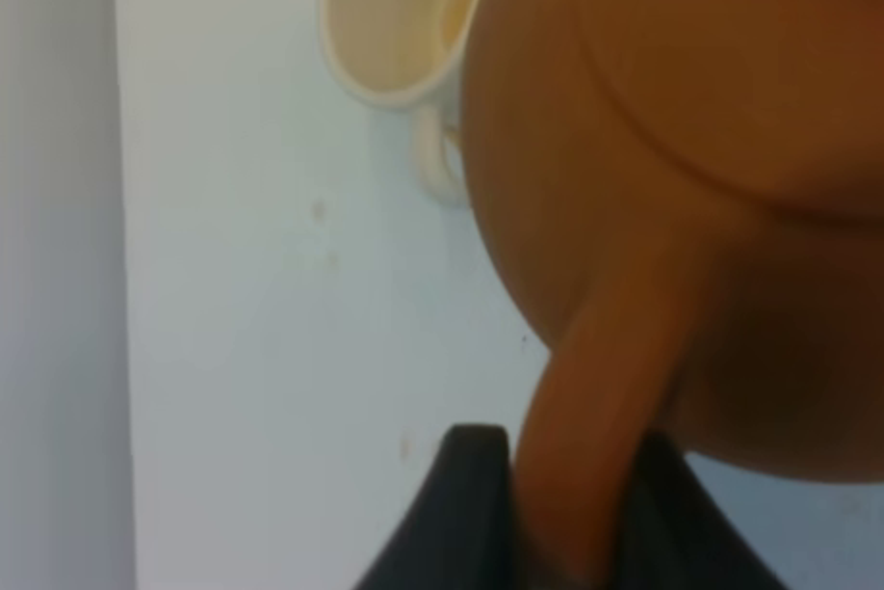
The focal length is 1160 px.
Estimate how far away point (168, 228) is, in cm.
36.9
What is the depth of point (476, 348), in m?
0.277
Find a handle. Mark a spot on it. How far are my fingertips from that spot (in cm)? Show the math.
Where the fingertips would meet: at (570, 471), depth: about 12.4 cm
Handle: at (436, 172), depth: about 24.3 cm
Forward = object depth - fingertip depth = 24.3 - 12.4 = 11.9 cm
Right of the fingertips: about -2.5 cm
Down from the fingertips: about -3.3 cm
Distance = sqrt(forward^2 + right^2 + down^2) = sqrt(11.9^2 + (-2.5)^2 + (-3.3)^2) = 12.6 cm
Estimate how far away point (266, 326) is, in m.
0.331
